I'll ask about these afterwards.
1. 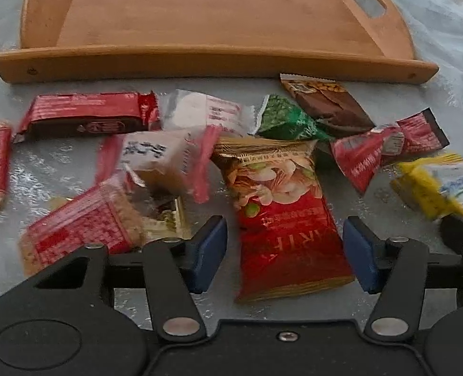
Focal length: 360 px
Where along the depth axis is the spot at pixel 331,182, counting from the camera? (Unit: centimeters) Approximately 20.8 cm.
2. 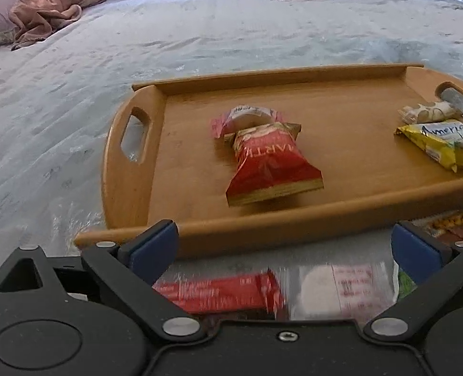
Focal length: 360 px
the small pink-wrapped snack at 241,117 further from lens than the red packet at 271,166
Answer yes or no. Yes.
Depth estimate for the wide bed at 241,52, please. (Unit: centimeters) Approximately 53.0 cm.
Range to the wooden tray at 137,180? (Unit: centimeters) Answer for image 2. Approximately 26.3 cm.
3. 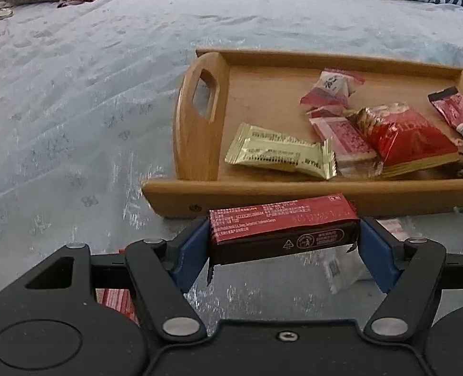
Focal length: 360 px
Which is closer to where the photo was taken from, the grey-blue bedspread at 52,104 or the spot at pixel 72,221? The spot at pixel 72,221.
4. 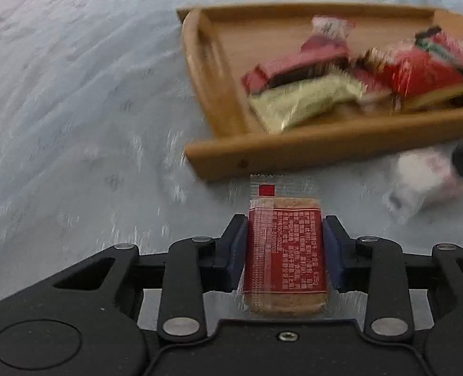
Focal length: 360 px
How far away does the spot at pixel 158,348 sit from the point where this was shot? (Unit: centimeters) Approximately 6.2 cm.
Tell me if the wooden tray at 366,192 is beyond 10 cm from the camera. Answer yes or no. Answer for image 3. Yes.
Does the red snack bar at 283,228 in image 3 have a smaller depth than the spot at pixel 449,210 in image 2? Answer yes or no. Yes.
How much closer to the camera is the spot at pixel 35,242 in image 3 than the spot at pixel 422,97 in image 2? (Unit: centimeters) 16.2 cm.
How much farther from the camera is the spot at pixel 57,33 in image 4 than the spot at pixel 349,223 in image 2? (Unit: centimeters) 17.3 cm.
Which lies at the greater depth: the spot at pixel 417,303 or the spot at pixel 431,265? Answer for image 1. The spot at pixel 431,265.
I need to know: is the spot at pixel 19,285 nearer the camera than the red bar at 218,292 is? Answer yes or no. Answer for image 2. Yes.
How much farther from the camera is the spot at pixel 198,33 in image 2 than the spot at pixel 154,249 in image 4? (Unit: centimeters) 49.4 cm.
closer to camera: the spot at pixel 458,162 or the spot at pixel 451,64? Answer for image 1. The spot at pixel 458,162.
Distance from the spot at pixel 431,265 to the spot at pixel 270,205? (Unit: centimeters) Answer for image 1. Approximately 8.2 cm.
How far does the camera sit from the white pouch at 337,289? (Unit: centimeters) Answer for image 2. Approximately 17.0 cm.
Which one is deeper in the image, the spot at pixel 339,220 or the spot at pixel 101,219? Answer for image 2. The spot at pixel 101,219.
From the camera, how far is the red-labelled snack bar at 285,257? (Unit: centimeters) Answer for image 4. Approximately 13.4 cm.
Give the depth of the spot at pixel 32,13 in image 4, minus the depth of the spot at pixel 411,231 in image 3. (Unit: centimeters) 28.0 cm.
